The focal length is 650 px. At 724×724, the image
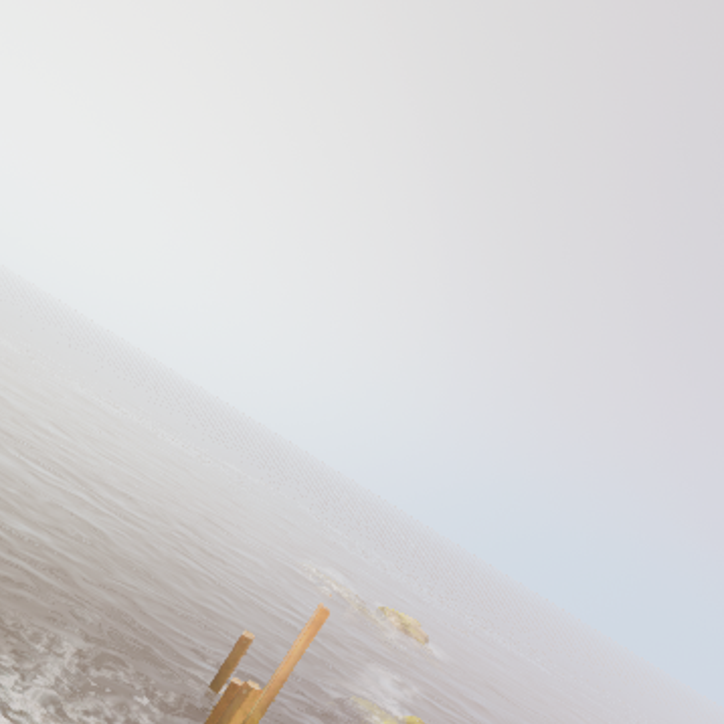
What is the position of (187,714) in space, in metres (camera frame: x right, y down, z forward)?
(-5.66, 11.47, 19.11)

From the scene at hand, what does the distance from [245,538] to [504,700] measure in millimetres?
25561

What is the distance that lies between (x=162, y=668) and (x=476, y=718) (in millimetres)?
27152

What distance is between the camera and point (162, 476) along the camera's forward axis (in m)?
58.5

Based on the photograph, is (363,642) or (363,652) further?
(363,642)

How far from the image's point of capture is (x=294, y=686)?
88.4 ft

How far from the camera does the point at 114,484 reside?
4388cm

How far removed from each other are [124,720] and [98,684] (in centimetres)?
165

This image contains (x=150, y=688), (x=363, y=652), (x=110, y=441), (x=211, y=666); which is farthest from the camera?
(x=110, y=441)

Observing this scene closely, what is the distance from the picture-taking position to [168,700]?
19.3 meters

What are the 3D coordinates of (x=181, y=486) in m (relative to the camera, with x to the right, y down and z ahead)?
(-17.27, 12.16, 59.03)

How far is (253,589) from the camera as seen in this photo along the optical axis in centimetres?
3873

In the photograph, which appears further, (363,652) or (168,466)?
(168,466)

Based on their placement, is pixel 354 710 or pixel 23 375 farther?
pixel 23 375

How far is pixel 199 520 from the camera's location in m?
48.9

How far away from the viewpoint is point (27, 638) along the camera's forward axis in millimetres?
17956

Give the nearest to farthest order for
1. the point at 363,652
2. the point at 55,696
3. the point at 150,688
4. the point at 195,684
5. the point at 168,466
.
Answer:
the point at 55,696 < the point at 150,688 < the point at 195,684 < the point at 363,652 < the point at 168,466

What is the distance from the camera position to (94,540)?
98.2 feet

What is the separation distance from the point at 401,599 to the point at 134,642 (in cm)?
5564

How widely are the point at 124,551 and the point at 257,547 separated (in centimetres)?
2265

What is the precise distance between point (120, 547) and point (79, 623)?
1091 centimetres

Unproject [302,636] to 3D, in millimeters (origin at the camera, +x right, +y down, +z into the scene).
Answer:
(-1583, 7249, 15979)

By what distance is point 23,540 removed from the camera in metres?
24.9
